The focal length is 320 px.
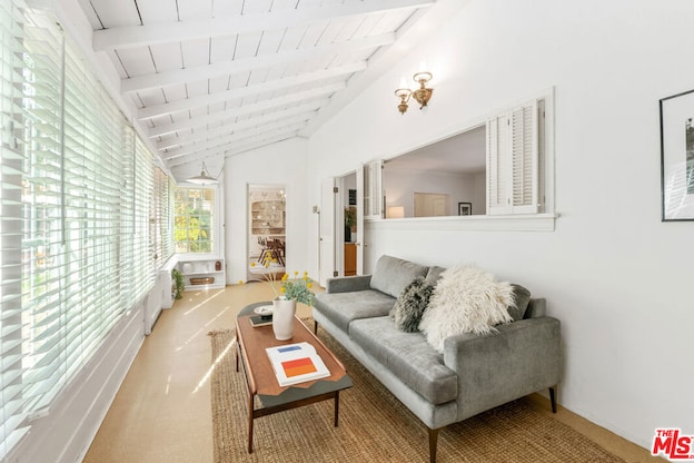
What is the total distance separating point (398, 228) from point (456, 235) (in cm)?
98

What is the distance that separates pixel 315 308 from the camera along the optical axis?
134 inches

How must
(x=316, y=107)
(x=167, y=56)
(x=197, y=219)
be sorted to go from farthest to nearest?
(x=197, y=219) → (x=316, y=107) → (x=167, y=56)

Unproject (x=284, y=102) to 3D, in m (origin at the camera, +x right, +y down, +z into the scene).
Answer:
(-0.80, -1.65, 4.03)

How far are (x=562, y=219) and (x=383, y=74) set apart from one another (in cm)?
283

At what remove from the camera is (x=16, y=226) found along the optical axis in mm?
1164

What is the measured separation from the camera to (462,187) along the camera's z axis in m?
7.39

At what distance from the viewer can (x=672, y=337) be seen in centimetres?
158

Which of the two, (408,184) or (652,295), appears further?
(408,184)

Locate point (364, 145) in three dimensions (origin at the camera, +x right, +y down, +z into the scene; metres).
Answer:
(0.24, -1.22, 4.44)

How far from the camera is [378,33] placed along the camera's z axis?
3.16 metres

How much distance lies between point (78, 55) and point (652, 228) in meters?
3.10

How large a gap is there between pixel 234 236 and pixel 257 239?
2964mm

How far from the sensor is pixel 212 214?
6169 mm

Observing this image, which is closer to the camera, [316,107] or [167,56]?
[167,56]

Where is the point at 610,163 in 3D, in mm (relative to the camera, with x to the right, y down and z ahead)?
(1515, -395, 1805)

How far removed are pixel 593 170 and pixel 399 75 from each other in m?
2.44

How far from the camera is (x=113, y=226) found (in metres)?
2.34

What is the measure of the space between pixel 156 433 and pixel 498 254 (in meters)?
2.60

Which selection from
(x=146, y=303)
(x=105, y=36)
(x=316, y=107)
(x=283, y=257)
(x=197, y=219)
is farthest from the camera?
(x=283, y=257)

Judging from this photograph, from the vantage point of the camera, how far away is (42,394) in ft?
4.22

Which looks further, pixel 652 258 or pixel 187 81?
pixel 187 81

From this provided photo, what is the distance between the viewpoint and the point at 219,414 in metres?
2.05
